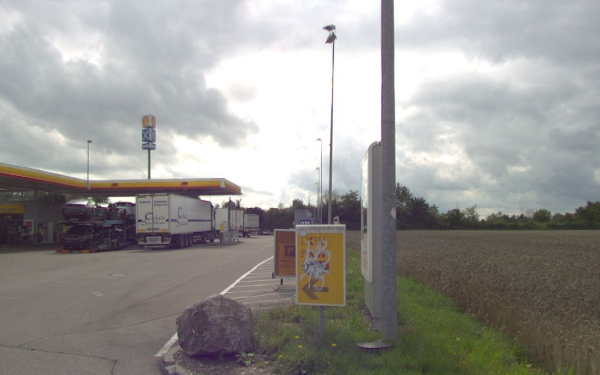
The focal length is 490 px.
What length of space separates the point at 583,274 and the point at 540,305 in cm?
434

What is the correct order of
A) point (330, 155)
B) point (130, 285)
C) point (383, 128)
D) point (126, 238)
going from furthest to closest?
point (126, 238)
point (330, 155)
point (130, 285)
point (383, 128)

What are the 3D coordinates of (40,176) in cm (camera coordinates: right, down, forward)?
(-1951, -83, 3505)

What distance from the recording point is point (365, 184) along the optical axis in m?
8.08

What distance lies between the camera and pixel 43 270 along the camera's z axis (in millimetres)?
18273

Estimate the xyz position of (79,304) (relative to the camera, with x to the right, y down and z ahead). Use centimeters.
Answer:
(-451, 232, 947)

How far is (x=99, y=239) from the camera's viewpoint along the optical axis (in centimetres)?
3437

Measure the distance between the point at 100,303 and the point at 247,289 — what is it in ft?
12.8

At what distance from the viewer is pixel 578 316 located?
273 inches

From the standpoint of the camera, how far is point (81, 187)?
41.7 meters

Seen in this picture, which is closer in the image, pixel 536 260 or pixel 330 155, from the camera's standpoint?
pixel 536 260

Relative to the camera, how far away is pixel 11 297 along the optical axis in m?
10.4

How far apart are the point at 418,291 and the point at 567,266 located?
4700 millimetres

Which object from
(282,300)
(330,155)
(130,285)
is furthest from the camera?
(330,155)

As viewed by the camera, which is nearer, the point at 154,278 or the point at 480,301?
the point at 480,301

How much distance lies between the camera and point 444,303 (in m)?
8.89

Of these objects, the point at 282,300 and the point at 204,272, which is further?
the point at 204,272

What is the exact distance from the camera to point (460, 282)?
31.8ft

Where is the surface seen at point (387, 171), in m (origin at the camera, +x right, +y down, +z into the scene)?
(1.00, -0.18, 5.84)

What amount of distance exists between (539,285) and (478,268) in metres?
1.47

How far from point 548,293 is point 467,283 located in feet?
4.15

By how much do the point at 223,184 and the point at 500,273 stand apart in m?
34.7

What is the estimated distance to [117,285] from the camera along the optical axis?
1249 cm
